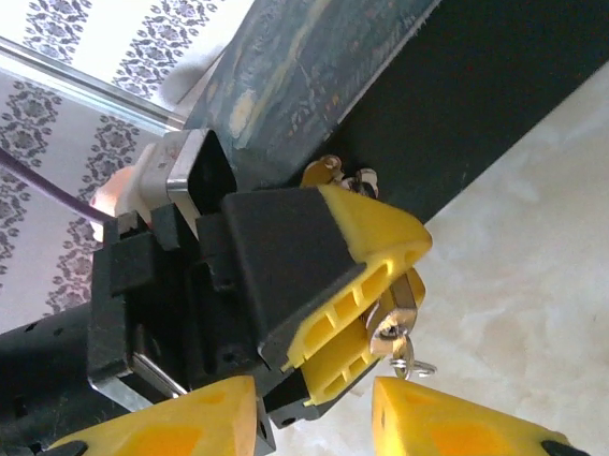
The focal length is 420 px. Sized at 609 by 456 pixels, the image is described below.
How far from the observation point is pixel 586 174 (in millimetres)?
168

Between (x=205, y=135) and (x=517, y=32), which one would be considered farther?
(x=205, y=135)

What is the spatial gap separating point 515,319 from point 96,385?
0.158 m

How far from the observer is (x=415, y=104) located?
6.45 inches

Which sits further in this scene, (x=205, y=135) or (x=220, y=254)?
(x=205, y=135)

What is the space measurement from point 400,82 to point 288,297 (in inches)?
3.60

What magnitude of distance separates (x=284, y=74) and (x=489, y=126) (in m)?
0.103

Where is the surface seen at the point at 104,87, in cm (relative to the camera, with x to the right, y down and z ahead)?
(-35.4, -25.0, 75.7)

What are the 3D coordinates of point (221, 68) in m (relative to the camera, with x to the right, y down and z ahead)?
(-0.060, -0.115, 0.308)

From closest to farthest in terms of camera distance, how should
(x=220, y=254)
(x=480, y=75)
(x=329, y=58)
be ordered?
(x=220, y=254) < (x=480, y=75) < (x=329, y=58)

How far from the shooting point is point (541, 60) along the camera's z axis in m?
0.164

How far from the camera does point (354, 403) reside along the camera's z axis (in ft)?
0.765

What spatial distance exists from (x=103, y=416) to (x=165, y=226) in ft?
0.197

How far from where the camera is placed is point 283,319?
112mm

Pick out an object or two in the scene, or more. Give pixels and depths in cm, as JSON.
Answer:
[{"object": "small silvery key", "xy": [401, 362], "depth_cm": 14.9}]

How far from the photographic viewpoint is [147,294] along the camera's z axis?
0.368 ft

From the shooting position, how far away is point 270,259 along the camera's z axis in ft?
0.413

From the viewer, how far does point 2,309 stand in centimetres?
63.2
